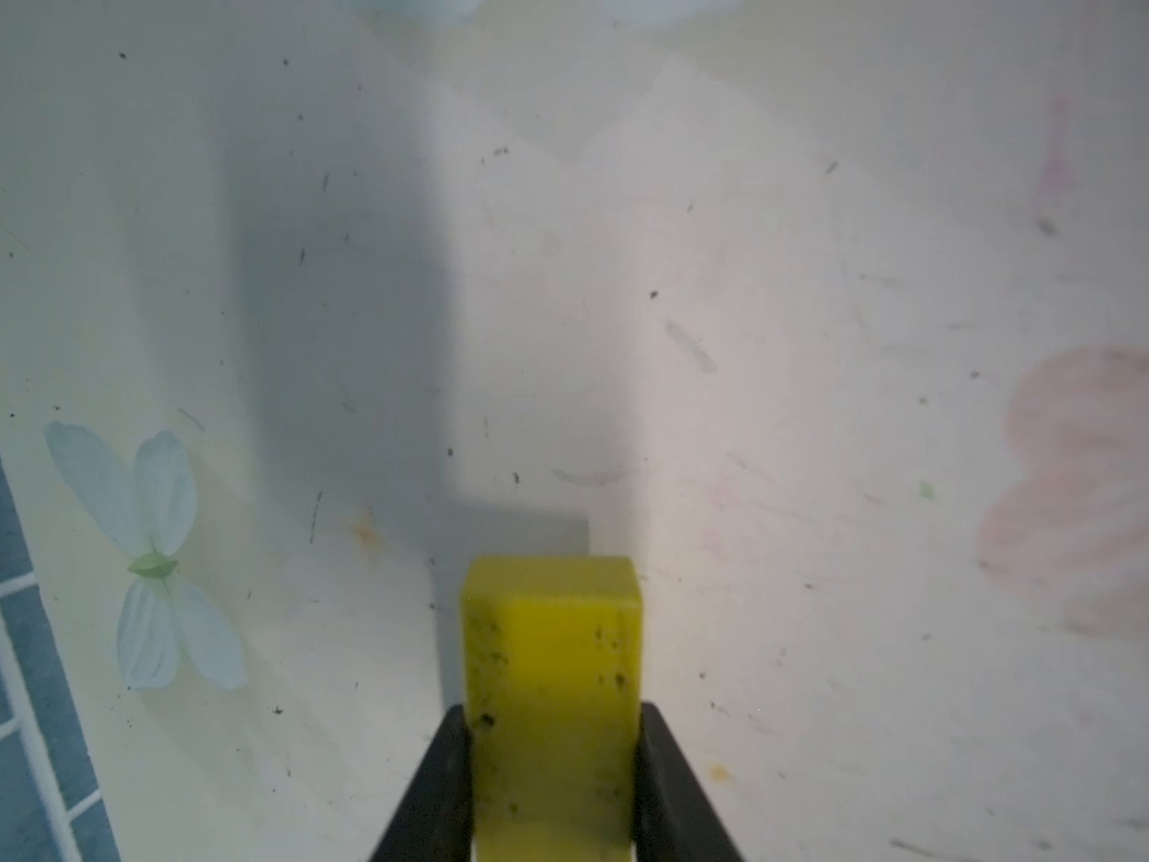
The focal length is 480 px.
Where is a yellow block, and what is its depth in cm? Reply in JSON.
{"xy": [552, 612], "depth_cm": 7.3}
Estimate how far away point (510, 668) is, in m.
0.075
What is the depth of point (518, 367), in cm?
10.3
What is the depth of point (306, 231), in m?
0.116
